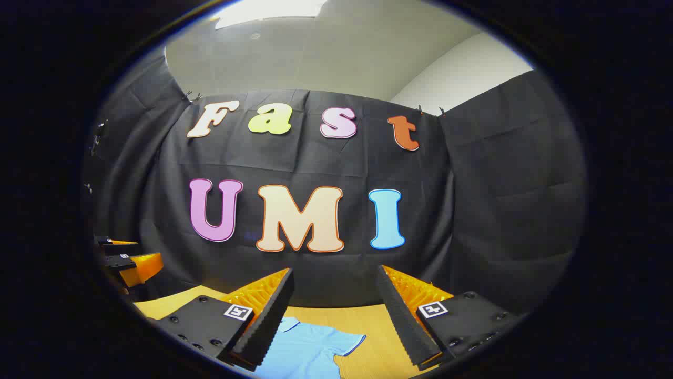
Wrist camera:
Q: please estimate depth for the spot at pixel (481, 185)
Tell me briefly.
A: Estimated at 68 cm.
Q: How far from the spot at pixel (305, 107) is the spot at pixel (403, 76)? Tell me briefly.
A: Straight line: 273 cm.
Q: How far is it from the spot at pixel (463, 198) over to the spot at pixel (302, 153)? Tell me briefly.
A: Approximately 95 cm.
